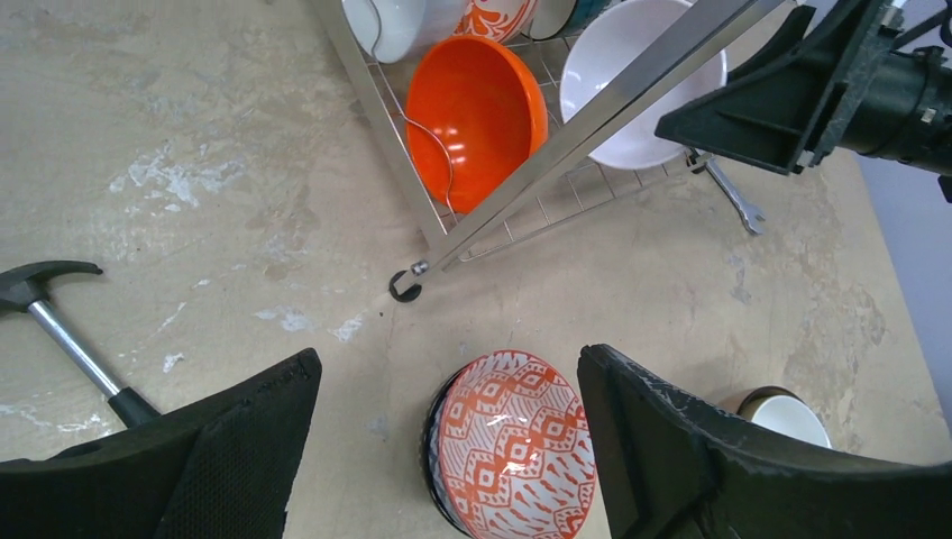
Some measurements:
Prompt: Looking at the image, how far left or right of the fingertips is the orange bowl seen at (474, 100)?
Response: From here, 0.2cm right.

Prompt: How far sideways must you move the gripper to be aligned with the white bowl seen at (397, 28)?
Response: Just about 4.7cm left.

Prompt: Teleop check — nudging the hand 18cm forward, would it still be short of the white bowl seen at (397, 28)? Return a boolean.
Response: true

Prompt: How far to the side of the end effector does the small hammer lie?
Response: Maybe 23.6cm left.

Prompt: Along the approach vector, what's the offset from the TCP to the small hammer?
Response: 8.1cm or so.

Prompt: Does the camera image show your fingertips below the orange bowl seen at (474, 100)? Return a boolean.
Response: True.

